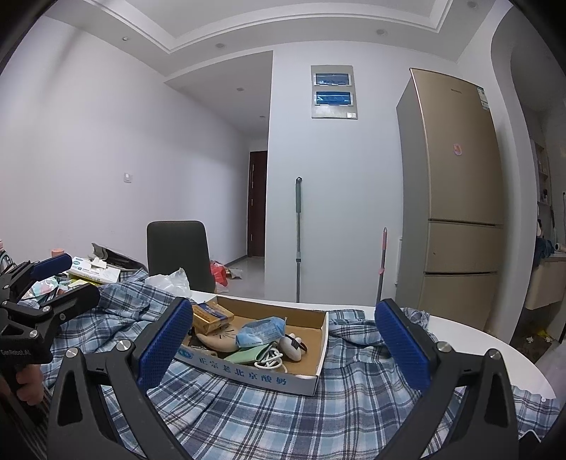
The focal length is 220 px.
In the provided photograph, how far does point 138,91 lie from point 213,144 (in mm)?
1588

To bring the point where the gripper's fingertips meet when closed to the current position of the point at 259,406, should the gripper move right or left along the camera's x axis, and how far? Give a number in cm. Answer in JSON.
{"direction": "left", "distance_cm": 2.8}

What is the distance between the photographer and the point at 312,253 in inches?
57.83

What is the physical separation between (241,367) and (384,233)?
40.32 inches

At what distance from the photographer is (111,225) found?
1429mm

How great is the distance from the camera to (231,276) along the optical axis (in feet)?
10.133

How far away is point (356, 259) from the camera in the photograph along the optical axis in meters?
1.398

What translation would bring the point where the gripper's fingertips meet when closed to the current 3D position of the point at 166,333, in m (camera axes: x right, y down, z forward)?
(-0.052, 0.006, -0.050)

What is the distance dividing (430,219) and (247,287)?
232.1 cm

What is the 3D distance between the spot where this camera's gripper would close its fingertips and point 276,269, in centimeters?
142.6

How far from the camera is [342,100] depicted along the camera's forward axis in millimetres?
1304

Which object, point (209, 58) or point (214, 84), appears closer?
point (209, 58)

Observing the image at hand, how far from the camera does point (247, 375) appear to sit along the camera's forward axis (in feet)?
0.774

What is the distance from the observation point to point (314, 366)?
0.939ft

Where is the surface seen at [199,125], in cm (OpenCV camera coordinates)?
(-111.5, -150.5, 251.8)

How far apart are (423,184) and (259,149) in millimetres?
3818

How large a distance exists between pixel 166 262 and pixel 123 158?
1205 mm

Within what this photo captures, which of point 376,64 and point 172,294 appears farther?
point 376,64

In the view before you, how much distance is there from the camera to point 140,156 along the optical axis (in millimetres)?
1665

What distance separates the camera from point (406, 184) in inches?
47.09

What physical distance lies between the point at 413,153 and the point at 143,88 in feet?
7.811

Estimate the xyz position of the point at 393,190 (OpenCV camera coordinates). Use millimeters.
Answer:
(745, -303, 1294)

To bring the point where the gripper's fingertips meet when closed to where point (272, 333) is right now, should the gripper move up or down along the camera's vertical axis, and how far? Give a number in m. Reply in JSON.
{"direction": "down", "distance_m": 0.101}

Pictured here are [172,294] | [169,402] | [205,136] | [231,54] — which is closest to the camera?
[169,402]

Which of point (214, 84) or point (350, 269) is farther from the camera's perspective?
point (214, 84)

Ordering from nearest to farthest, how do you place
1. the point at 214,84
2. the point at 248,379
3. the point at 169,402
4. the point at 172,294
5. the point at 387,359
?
the point at 169,402
the point at 248,379
the point at 387,359
the point at 172,294
the point at 214,84

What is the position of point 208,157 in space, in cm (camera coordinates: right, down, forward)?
(-105.8, -113.8, 286.3)
